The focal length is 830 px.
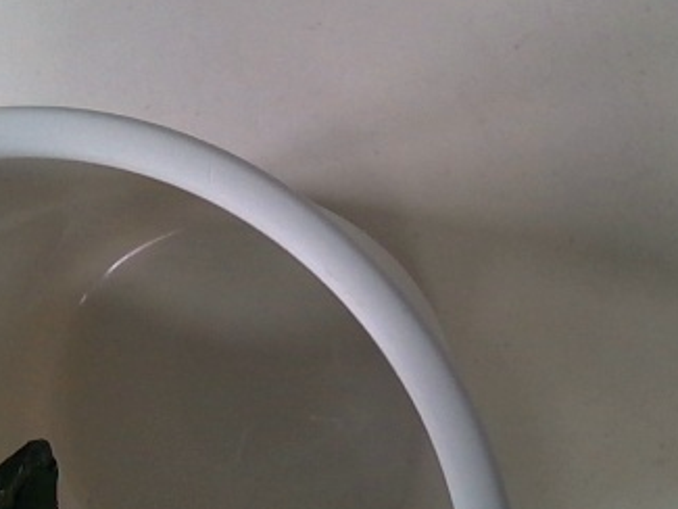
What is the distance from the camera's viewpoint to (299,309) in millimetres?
159

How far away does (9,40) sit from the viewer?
0.545 feet

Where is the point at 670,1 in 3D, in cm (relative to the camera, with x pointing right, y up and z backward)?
(5.9, 4.5, -15.1)

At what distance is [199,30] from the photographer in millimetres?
161

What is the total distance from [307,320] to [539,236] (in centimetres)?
4.6

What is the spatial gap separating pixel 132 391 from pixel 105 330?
13 mm

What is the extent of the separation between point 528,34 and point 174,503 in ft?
0.37

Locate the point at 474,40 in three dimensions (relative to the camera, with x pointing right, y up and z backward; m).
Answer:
(0.025, 0.039, -0.155)

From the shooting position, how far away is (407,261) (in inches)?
6.19

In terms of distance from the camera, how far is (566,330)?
0.505ft

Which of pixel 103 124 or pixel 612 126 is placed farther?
pixel 612 126

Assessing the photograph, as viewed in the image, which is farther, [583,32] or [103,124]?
[583,32]

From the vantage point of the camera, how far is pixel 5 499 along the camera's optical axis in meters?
0.08

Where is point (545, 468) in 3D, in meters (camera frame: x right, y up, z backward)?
(0.038, -0.040, -0.154)

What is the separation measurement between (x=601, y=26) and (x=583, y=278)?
0.151 ft

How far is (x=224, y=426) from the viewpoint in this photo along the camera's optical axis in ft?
0.52

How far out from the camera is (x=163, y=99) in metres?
0.16

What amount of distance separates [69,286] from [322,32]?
0.225 ft

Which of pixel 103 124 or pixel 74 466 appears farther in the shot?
pixel 74 466

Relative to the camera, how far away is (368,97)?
0.518 ft

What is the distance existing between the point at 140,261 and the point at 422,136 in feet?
0.20
